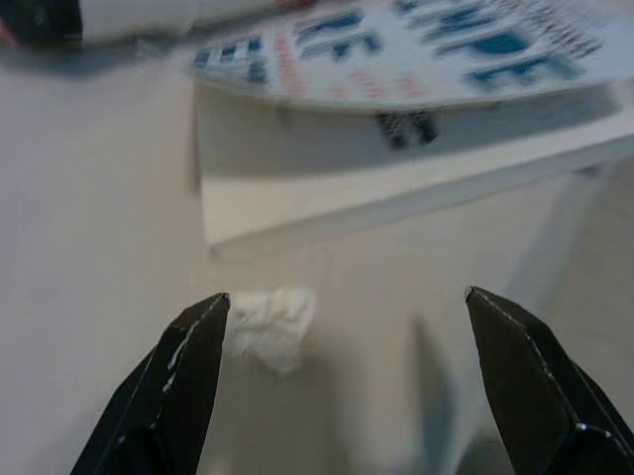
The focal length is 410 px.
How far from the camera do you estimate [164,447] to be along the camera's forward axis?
0.220 feet

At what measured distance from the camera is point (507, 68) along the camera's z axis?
152 millimetres

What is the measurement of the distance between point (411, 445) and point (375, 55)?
0.15 m

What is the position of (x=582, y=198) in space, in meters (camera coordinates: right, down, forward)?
(0.108, -0.016, 0.166)

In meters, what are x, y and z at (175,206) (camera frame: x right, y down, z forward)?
(-0.062, -0.013, 0.173)

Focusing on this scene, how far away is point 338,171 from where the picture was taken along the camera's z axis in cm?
16.0

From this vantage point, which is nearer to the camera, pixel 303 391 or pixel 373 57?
pixel 303 391

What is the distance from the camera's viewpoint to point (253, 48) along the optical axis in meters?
0.19

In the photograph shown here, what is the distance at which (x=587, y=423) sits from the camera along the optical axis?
64mm

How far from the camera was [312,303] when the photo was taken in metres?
0.14

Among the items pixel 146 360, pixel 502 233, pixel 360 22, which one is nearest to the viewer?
pixel 146 360

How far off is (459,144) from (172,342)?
0.13 meters

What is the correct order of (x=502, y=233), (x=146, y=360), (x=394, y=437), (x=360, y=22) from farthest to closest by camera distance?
(x=360, y=22), (x=502, y=233), (x=394, y=437), (x=146, y=360)

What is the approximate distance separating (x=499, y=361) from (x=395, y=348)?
51mm

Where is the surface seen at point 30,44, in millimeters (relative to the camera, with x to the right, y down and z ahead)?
(-169, -112, 235)

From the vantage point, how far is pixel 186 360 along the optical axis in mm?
79

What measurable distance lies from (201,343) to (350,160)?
9.9cm

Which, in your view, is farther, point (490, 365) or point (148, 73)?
point (148, 73)

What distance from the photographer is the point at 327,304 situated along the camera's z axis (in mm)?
144

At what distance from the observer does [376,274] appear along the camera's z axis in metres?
0.15

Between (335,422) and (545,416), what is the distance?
2.79 inches

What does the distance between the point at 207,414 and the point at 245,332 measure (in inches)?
2.08

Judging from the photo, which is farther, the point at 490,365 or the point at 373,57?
the point at 373,57
